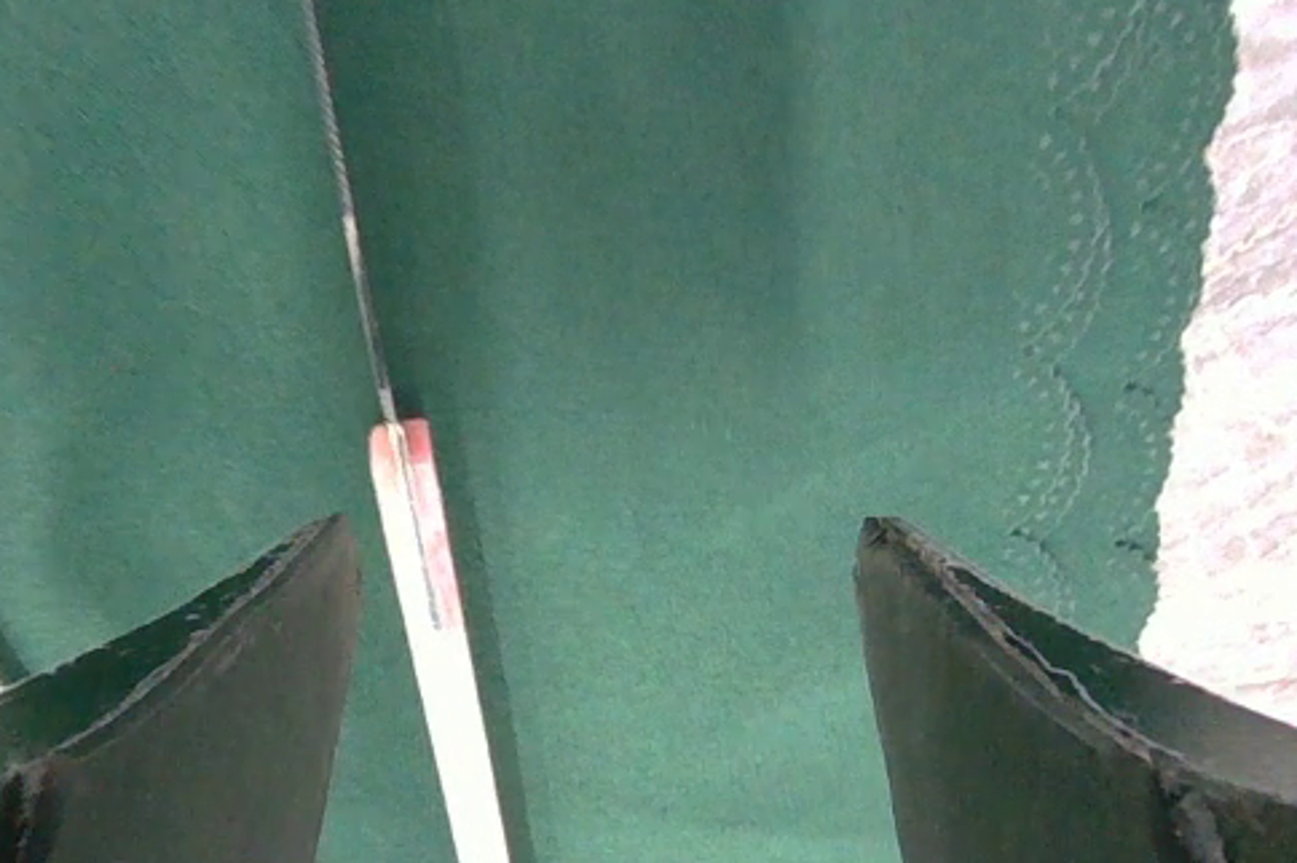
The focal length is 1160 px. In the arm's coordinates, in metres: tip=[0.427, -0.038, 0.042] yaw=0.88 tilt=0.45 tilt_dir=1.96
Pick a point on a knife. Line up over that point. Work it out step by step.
Knife: at (408, 486)
Spot straight below the gripper: (567, 436)
Offset right in the picture ~ -0.024 m
Offset up in the picture ~ -0.004 m
Picture right, in the arm's axes = (cos(yaw), sin(yaw)) = (cos(0.88), sin(0.88)) = (0.637, 0.771)
Picture up, in the arm's axes = (-sin(yaw), cos(yaw)) = (-0.771, 0.637)
Move = offset right * picture right + offset up * picture up = -0.024 * (0.637, 0.771) + (-0.004) * (-0.771, 0.637) = (-0.012, -0.021) m
Goal = tip + move = (0.427, -0.038) + (-0.012, -0.021) = (0.415, -0.059) m
Distance to move = sqrt((-0.012)**2 + (-0.021)**2) = 0.024 m
Lined up before moving (within 0.02 m)? 0.024 >= 0.02, so no
